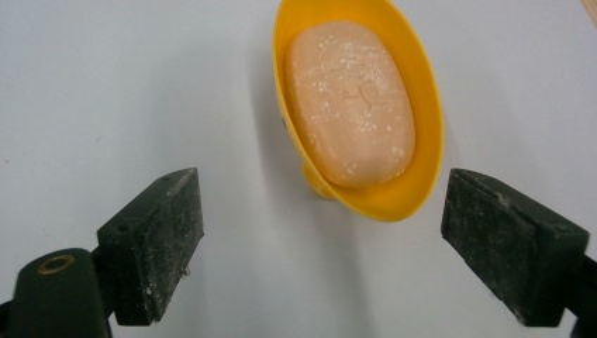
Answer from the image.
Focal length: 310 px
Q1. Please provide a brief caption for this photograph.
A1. Robot gripper approaching an oval yellow dish

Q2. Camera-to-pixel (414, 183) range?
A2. 136 millimeters

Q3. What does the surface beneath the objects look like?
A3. It is a plain, smooth surface of a whitish-grey colour.

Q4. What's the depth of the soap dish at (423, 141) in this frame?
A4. 144 millimeters

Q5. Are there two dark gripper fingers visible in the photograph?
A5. Yes, two dark gripper fingers are visible.

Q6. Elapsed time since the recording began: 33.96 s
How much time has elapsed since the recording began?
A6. The elapsed time is 33.96 seconds.

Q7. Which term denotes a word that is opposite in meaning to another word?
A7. An antonym

